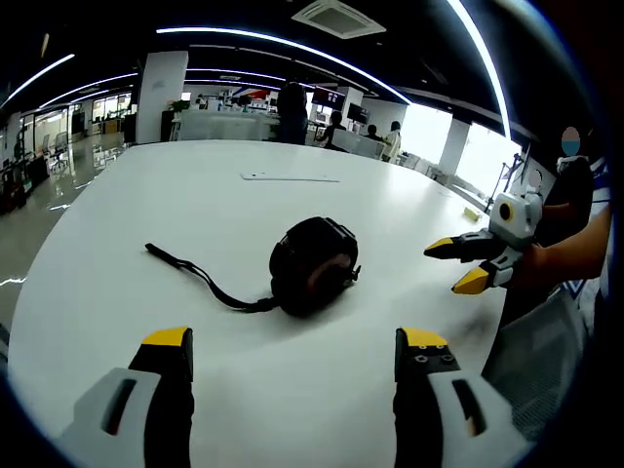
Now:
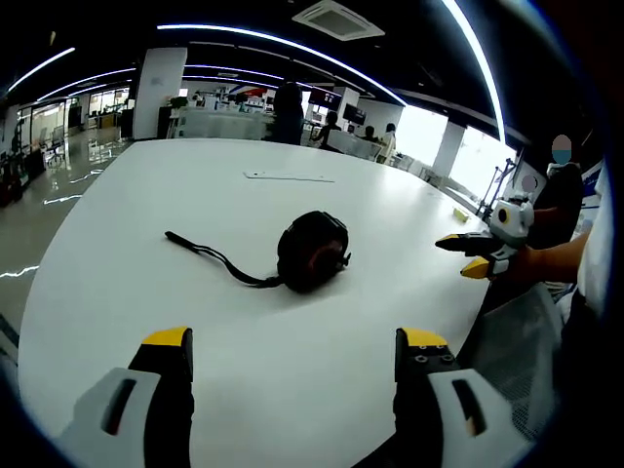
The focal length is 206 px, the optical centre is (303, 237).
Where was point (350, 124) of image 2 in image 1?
[355, 123]
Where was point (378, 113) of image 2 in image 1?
[383, 112]
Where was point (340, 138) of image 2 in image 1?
[345, 138]
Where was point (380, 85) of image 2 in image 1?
[384, 83]
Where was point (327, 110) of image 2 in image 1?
[331, 110]
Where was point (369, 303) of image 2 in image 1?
[382, 326]
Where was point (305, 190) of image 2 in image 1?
[308, 191]
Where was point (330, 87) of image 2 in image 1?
[333, 87]
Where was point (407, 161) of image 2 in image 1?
[412, 159]
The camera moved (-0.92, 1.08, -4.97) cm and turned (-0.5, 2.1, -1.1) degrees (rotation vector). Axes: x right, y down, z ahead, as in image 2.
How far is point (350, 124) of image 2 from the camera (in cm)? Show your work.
Match in image 1: (355, 123)
Lens distortion: too large to triangulate
Depth by eye ≈ 426.4 cm
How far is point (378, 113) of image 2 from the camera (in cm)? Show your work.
Match in image 1: (383, 112)
Lens distortion: too large to triangulate
Depth by eye ≈ 574.4 cm
